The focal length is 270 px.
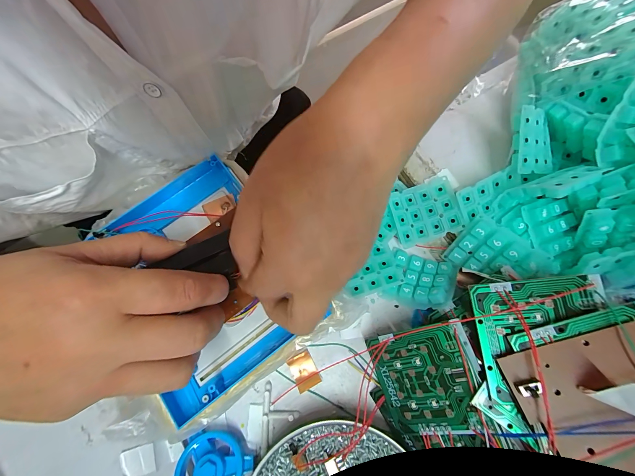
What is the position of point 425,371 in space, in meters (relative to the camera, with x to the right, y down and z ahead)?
(0.078, 0.097, 0.194)

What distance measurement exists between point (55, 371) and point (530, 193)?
0.292 meters

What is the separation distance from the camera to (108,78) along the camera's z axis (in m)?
0.174

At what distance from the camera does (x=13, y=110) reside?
0.499 feet

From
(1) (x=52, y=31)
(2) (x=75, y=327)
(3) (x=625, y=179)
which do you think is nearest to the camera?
(2) (x=75, y=327)

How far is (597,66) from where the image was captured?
0.630 feet

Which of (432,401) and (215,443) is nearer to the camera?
(432,401)

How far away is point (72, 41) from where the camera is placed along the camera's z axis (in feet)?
0.516

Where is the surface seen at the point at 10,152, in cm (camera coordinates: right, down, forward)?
(-21.0, -5.8, 18.3)

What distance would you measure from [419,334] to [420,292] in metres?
0.037

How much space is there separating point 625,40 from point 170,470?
1.485 ft

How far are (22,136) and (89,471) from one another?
0.252 metres

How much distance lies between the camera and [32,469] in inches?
8.45

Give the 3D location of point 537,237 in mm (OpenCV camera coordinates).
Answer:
(172, 0, 210)

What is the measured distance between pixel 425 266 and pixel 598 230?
11.8cm

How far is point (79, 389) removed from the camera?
0.117 meters

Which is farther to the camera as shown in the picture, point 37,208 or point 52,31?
point 37,208

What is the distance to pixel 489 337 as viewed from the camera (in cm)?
17.1

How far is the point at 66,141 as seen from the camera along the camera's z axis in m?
0.183

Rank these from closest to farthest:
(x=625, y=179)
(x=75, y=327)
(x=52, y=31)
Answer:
(x=75, y=327)
(x=52, y=31)
(x=625, y=179)

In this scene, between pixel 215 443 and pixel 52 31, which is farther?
pixel 215 443

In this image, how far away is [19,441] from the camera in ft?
0.722

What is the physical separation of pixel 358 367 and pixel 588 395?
14.0 centimetres
